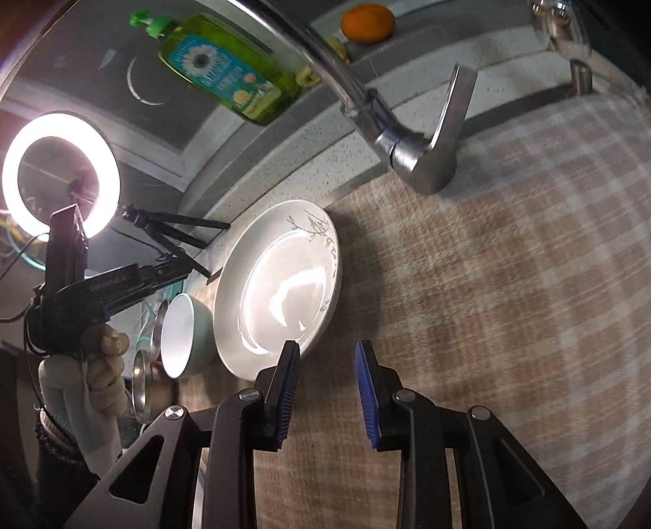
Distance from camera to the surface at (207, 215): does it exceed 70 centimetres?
nope
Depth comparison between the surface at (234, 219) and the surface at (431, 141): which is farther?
the surface at (234, 219)
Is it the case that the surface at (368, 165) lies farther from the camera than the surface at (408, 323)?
yep
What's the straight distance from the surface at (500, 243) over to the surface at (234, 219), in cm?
roughly 44.1 centimetres
